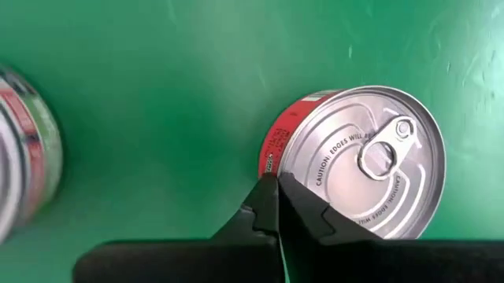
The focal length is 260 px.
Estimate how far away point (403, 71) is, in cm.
13.9
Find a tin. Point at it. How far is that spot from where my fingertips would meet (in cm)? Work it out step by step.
Where the fingertips would meet: at (276, 185), depth ≈ 10.9 cm
Tin: at (354, 138), depth ≈ 11.0 cm
Ahead = object depth - fingertip depth = 11.0 - 10.9 = 0.1 cm
Right of the fingertips ≈ 3.4 cm
Down from the fingertips ≈ -2.0 cm
Distance = sqrt(ahead^2 + right^2 + down^2) = sqrt(0.1^2 + 3.4^2 + (-2.0)^2) = 3.9 cm
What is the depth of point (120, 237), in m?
0.119
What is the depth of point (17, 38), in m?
0.098
